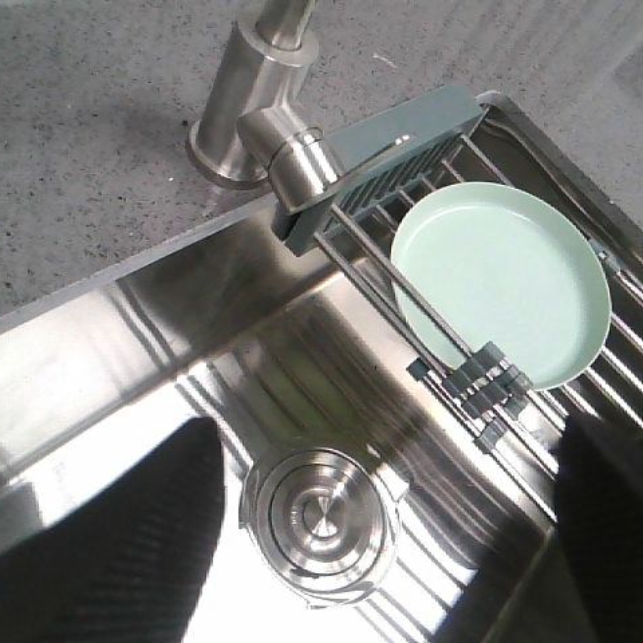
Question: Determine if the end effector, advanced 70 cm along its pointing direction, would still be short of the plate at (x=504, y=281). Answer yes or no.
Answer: No.

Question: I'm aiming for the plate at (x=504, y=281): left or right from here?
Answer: right

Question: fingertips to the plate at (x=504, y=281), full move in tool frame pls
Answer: Right 9.7 cm, down 12.2 cm, forward 41.5 cm.

